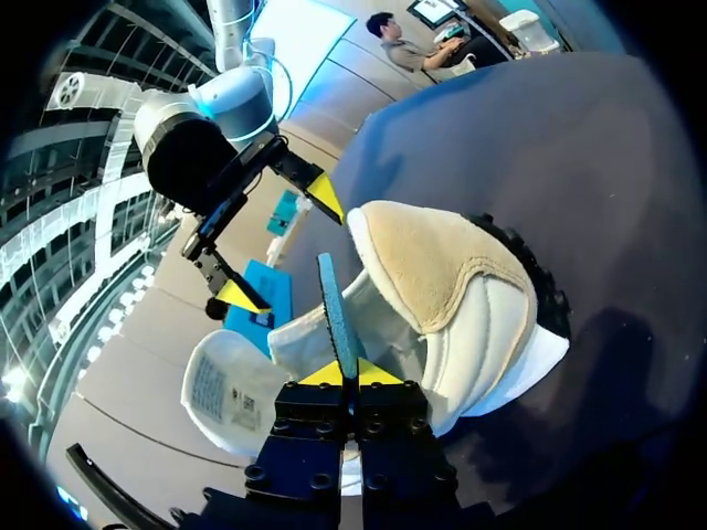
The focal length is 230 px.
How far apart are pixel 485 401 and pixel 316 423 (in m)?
0.085

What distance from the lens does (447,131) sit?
273 millimetres

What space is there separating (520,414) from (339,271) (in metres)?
0.340

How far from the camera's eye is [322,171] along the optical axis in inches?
6.33

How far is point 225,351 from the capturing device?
0.366 ft

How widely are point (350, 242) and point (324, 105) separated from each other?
188.7 centimetres

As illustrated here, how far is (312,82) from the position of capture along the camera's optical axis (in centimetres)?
144.6

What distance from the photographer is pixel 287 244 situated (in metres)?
2.034

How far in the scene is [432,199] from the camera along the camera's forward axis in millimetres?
250

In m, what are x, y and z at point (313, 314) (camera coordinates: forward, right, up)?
(0.139, -0.023, -0.026)

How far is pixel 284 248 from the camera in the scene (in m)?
2.052

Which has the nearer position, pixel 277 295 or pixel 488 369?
pixel 488 369

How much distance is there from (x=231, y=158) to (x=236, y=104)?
15.3 cm

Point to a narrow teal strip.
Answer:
[337, 315]

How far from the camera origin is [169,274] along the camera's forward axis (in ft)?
6.538

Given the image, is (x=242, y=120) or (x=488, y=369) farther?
(x=242, y=120)

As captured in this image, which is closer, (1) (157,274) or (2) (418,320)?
(2) (418,320)

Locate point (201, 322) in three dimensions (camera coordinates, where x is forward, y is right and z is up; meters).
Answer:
(2.029, -1.563, -0.547)
